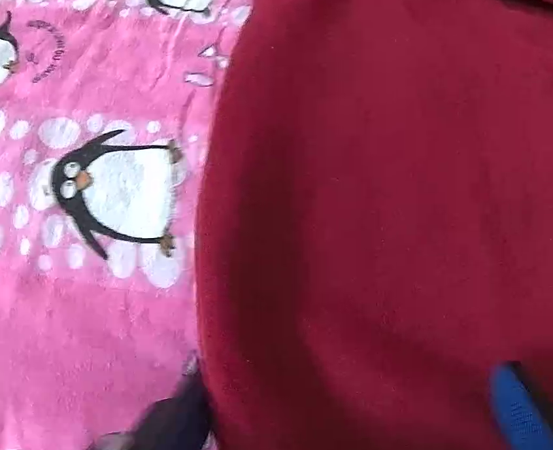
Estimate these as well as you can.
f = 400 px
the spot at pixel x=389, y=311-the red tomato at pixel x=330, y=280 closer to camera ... no red tomato in view
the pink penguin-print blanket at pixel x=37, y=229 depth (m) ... 0.125
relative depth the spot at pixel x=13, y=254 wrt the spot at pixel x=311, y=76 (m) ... -0.044
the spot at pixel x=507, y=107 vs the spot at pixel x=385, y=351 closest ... spot at pixel x=385, y=351
